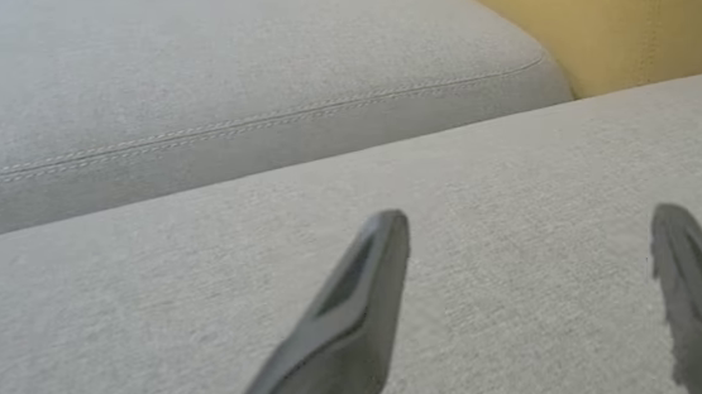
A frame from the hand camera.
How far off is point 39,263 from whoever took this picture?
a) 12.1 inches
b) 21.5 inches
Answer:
a)
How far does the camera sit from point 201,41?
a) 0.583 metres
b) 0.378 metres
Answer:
a)
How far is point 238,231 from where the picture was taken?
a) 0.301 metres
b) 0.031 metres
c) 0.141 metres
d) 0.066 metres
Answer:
a)
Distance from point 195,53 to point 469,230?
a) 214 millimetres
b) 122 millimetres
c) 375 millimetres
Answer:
c)
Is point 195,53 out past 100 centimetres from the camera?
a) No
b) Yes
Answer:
a)
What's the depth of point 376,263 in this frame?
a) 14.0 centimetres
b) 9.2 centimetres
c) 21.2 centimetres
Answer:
b)
